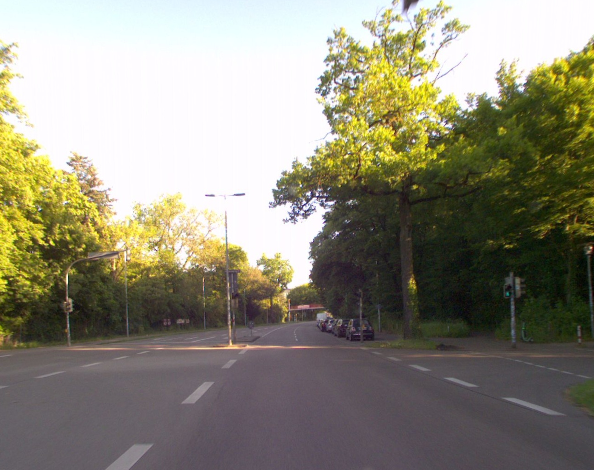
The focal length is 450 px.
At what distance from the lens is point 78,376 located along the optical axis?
1169 centimetres

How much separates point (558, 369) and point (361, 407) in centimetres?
787

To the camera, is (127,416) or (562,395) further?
(562,395)

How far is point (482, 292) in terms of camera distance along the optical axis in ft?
130

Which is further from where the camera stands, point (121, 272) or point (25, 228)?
point (121, 272)

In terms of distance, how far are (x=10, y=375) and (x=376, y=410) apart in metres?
11.0

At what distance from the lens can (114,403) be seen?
25.7ft

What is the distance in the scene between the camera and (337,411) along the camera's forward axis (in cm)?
711

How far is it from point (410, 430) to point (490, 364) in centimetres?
902

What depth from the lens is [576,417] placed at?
6.63m

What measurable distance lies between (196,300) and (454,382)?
2289 inches

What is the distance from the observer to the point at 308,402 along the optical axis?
309 inches

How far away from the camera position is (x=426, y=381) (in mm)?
10412

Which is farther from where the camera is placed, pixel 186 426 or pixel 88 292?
pixel 88 292

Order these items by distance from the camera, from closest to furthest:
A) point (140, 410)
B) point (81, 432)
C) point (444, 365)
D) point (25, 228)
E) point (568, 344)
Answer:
point (81, 432) < point (140, 410) < point (444, 365) < point (568, 344) < point (25, 228)

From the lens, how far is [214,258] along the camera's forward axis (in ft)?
222

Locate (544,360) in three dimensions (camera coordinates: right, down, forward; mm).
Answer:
(7848, 3986, 14312)

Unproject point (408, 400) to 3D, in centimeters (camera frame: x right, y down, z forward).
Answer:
(206, 302, 806)

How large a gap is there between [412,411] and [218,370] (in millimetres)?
7432

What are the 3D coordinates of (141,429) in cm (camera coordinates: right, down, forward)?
(-221, 269, 584)

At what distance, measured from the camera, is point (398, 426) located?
6.17m

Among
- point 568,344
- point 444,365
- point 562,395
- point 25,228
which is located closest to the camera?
point 562,395

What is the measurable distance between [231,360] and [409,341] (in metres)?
10.6
